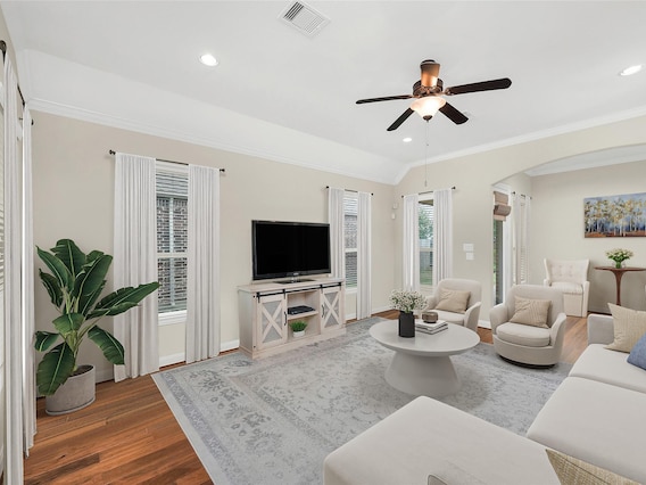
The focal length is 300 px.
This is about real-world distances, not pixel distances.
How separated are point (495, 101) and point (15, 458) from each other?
15.3 feet

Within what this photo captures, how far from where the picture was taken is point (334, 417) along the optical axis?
2449 mm

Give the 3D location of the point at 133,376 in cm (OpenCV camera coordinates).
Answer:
(-196, 139, 327)

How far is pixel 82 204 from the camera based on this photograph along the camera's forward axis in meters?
3.13

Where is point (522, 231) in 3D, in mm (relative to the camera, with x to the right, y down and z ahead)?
(4214, -228, 6160)

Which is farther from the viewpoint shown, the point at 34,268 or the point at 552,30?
the point at 34,268

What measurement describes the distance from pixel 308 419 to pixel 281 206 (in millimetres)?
2917

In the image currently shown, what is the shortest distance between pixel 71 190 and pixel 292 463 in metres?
3.16

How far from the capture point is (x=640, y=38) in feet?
7.12

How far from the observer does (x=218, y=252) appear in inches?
152

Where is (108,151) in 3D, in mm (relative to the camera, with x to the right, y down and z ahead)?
(-2204, -934, 3257)

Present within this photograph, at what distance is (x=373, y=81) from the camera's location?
9.44ft

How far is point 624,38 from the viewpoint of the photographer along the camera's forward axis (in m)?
2.17

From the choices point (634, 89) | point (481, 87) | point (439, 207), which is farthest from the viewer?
point (439, 207)

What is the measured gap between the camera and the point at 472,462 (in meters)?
1.21

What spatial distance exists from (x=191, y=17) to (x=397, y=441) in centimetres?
288

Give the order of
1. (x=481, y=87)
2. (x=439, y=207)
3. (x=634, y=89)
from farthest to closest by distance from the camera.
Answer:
1. (x=439, y=207)
2. (x=634, y=89)
3. (x=481, y=87)

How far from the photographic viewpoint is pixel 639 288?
5213 mm

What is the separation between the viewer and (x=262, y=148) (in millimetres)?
4247

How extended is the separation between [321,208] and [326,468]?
13.2 feet

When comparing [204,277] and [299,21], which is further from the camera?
[204,277]

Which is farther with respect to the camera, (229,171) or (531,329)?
(229,171)

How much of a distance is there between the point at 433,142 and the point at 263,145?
2.59 meters
